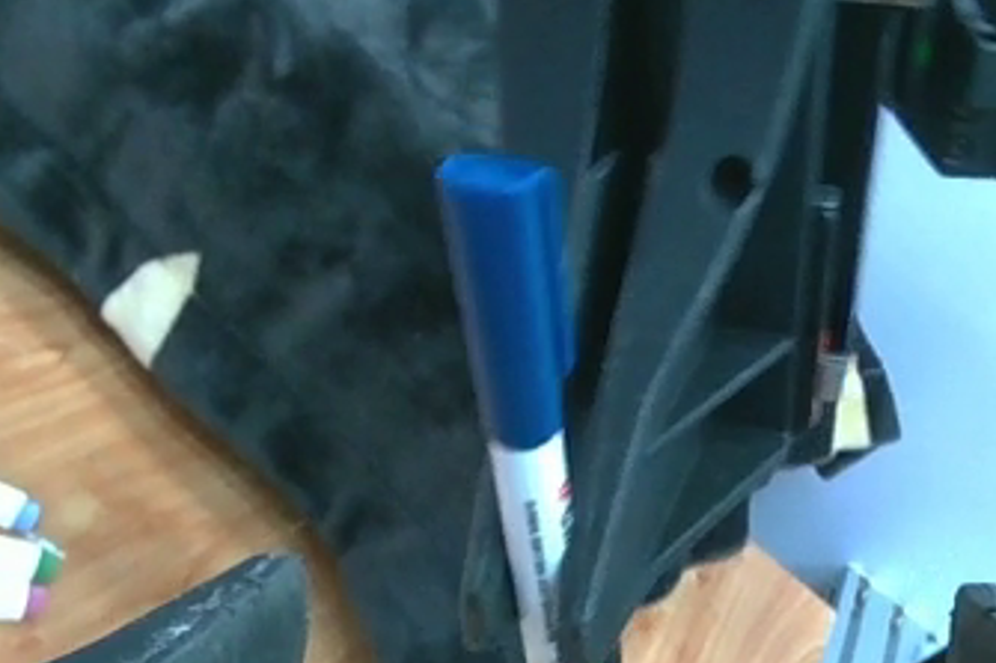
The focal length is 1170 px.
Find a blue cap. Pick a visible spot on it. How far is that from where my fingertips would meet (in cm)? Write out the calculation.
Where the fingertips would meet: at (622, 595), depth: about 14.9 cm
Blue cap: at (500, 203), depth: about 13.8 cm
Ahead = object depth - fingertip depth = 13.8 - 14.9 = -1.1 cm
Right of the fingertips: about -1.4 cm
Down from the fingertips: about -4.8 cm
Straight-line distance = sqrt(ahead^2 + right^2 + down^2) = sqrt((-1.1)^2 + (-1.4)^2 + (-4.8)^2) = 5.1 cm
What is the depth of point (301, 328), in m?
0.44
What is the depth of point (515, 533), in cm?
17.4
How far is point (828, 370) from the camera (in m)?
0.23
